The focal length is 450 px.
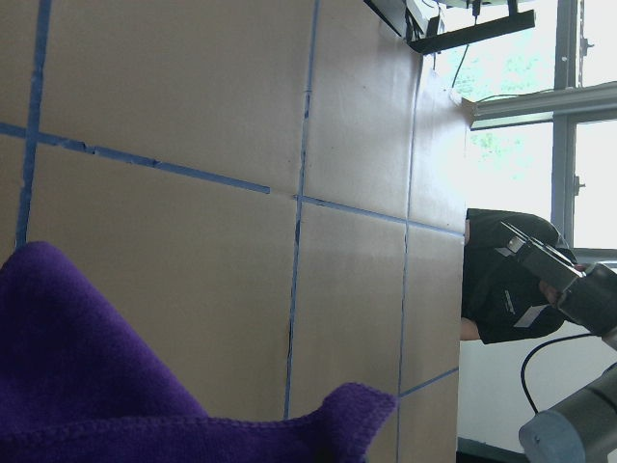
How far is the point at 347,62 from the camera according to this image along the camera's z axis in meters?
0.82

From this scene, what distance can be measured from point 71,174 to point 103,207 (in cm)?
4.5

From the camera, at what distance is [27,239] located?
405mm

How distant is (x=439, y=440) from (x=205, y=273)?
0.95 meters

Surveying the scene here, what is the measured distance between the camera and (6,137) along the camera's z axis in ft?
1.28

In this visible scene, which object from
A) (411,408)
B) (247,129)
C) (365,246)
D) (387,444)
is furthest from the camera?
(411,408)

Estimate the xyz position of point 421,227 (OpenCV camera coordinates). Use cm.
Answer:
(27.8, -1.7, 110.5)

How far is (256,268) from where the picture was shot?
0.64m

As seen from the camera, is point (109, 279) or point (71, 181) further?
point (109, 279)

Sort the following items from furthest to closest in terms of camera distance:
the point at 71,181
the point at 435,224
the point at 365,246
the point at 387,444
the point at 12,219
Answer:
the point at 435,224 → the point at 387,444 → the point at 365,246 → the point at 71,181 → the point at 12,219

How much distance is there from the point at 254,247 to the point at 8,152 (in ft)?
1.06

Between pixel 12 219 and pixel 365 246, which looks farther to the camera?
pixel 365 246

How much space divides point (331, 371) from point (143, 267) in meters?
0.43

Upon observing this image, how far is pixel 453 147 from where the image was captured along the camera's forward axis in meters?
1.27

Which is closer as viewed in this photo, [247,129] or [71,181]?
[71,181]

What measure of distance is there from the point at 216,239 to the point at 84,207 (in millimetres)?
175

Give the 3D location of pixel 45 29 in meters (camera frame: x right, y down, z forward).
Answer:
(-0.244, -0.190, 0.414)

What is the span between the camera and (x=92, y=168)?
0.45 m

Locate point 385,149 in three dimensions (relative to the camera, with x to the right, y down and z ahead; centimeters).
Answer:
(16.0, -17.7, 94.4)

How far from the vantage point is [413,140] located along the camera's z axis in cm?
105.7

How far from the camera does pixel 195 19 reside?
54.9cm

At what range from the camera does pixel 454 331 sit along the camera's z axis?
130.6cm

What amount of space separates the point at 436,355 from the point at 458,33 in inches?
32.25
